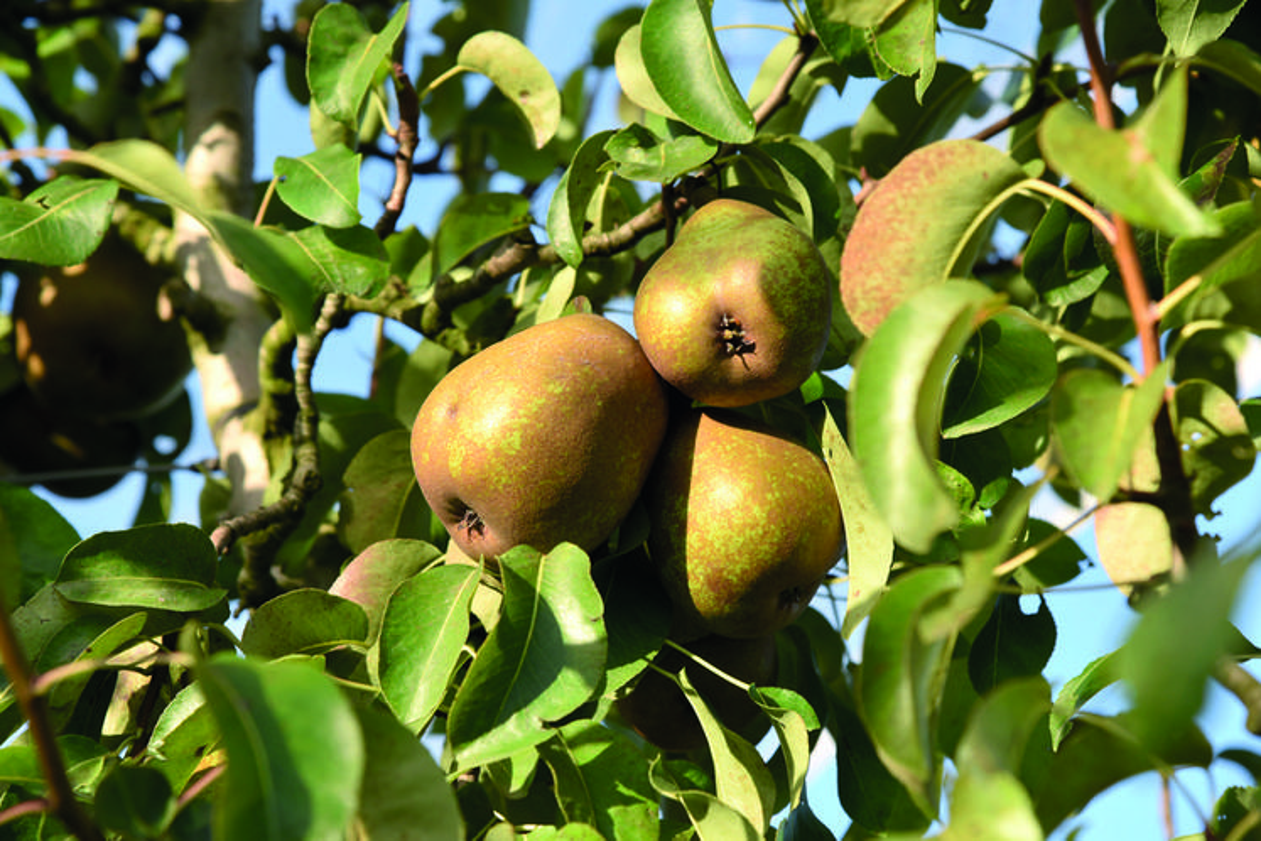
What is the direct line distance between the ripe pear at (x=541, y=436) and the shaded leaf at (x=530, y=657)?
around 7.2 centimeters

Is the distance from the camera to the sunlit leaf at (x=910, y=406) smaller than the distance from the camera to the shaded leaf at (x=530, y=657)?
yes

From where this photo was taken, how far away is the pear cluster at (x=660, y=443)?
around 60.4 centimeters

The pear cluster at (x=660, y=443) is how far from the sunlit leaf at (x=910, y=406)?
around 17.8 centimeters

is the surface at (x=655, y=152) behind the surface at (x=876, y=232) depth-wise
yes

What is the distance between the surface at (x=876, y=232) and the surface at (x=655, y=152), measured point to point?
around 11.3 centimeters

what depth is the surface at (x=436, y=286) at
around 75.4 centimeters

